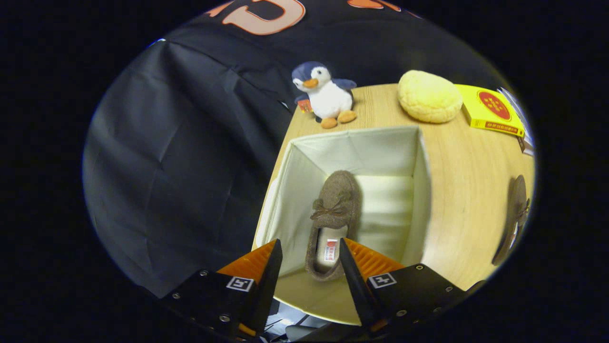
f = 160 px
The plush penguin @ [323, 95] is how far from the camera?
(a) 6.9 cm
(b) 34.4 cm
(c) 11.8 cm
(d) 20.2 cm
(b) 34.4 cm
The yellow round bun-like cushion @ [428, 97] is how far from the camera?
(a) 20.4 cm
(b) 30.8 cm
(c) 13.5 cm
(a) 20.4 cm
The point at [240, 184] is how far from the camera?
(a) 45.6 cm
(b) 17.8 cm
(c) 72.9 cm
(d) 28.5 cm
(c) 72.9 cm
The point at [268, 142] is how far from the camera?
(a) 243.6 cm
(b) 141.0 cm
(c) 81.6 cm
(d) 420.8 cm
(c) 81.6 cm
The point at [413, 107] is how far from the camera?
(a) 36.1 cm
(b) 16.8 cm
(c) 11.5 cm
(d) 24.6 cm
(d) 24.6 cm
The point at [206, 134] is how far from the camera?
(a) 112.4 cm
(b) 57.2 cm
(b) 57.2 cm
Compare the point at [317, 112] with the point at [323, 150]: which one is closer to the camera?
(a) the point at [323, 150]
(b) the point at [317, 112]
(a) the point at [323, 150]
